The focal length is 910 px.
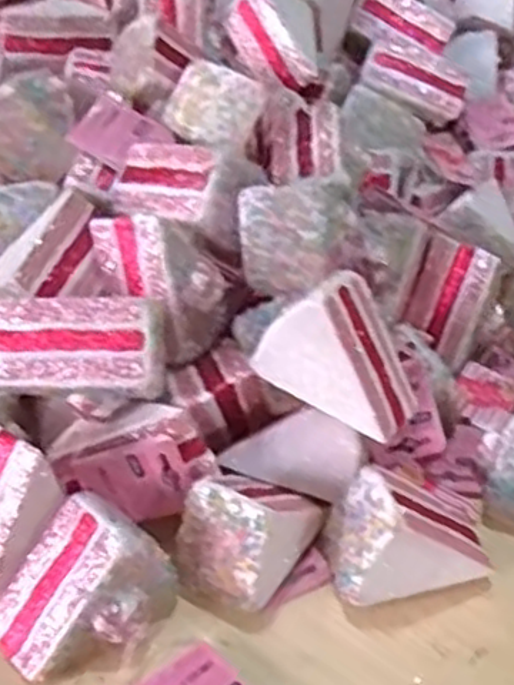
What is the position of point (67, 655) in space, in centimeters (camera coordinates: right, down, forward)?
(-9.3, 15.6, 44.5)

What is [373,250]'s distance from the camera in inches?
23.90

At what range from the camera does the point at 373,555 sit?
46.6 cm

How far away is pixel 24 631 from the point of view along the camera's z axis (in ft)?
1.475

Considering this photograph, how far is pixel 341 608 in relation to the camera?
489 millimetres

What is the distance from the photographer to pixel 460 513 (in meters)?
0.539

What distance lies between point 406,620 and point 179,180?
0.978 ft

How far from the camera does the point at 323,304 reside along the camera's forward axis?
1.551ft

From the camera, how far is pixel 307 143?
2.108 feet

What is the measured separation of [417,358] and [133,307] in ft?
0.584

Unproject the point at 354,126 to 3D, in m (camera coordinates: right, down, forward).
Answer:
(0.078, -0.167, 0.726)

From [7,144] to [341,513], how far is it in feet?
1.066

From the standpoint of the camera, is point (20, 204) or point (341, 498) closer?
point (341, 498)

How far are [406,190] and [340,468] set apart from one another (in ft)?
0.877

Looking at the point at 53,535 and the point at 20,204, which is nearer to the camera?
the point at 53,535

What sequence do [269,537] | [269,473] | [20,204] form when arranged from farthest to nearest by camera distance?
[20,204] → [269,473] → [269,537]

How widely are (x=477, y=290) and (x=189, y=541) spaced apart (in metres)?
0.278

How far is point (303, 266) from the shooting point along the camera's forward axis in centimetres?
54.9

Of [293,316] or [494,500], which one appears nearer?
[293,316]

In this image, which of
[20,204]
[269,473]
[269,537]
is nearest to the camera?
[269,537]

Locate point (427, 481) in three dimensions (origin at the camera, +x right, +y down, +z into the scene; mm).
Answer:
(109, 89, 564)

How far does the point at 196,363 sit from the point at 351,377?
0.380 feet

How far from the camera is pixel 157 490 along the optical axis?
0.496 m
